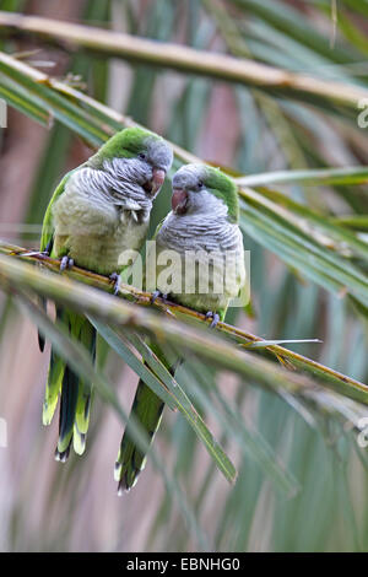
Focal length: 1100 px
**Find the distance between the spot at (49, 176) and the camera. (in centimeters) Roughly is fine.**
Approximately 102 cm.

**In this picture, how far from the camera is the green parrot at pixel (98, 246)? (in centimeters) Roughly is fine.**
Approximately 88 cm.

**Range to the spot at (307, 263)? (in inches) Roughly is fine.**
Approximately 32 in.

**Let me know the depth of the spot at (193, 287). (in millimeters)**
Approximately 932 mm.

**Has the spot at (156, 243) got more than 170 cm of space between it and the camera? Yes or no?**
No.

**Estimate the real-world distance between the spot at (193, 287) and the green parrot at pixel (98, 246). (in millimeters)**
Approximately 98 mm.

